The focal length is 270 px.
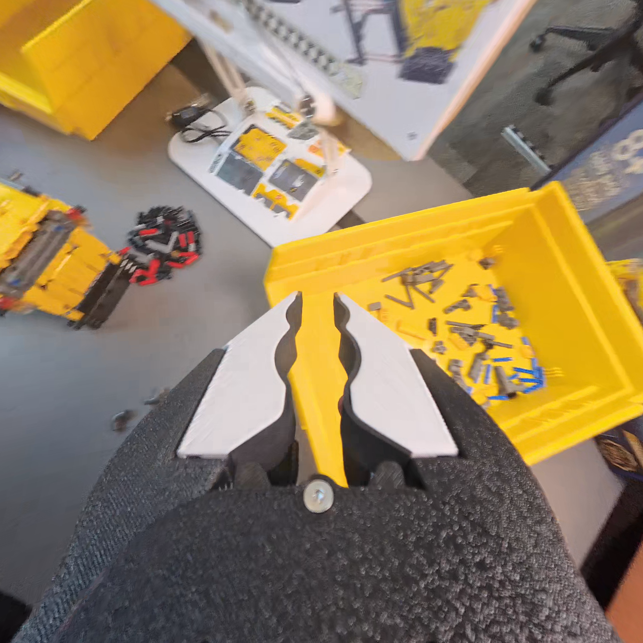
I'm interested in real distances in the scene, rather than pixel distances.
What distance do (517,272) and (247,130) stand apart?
373mm

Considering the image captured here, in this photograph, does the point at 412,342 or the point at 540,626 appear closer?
the point at 540,626

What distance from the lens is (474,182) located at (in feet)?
4.111

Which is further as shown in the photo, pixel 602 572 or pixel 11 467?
pixel 602 572

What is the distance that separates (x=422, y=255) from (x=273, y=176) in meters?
0.205

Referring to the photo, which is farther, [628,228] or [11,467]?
[11,467]

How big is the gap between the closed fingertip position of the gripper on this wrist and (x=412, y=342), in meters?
0.189

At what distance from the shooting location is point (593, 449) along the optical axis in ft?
1.009

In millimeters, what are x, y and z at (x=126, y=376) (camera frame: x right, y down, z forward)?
(-198, 56, 274)

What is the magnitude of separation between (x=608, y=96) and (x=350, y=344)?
2.427 m

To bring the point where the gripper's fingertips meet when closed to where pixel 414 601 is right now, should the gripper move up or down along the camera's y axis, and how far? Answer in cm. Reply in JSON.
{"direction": "down", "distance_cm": 5.6}

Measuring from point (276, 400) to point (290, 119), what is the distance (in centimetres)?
41.0

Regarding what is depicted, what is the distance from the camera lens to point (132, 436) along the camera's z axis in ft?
0.216

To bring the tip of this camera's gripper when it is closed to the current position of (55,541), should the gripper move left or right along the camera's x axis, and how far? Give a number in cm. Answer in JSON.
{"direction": "left", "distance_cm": 23.2}

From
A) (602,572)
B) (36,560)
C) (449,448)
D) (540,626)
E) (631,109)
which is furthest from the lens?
(602,572)

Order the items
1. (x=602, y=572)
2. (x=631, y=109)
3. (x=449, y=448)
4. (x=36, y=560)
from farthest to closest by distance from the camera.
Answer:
(x=602, y=572)
(x=36, y=560)
(x=631, y=109)
(x=449, y=448)

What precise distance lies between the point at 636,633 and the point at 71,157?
728 mm

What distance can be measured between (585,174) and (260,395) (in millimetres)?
338

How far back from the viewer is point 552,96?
1.442 m

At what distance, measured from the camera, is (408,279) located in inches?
12.40

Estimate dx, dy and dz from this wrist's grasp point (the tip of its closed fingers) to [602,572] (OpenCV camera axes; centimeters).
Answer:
(28.5, 26.8, 12.0)

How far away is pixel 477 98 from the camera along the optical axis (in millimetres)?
1386

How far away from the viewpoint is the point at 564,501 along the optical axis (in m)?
0.290

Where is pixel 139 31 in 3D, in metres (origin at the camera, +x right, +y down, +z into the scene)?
(-0.210, -0.335, 0.312)

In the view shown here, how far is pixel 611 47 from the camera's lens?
1.287 metres

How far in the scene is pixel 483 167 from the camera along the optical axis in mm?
1281

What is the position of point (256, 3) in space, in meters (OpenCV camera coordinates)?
(-0.039, -0.192, 0.162)
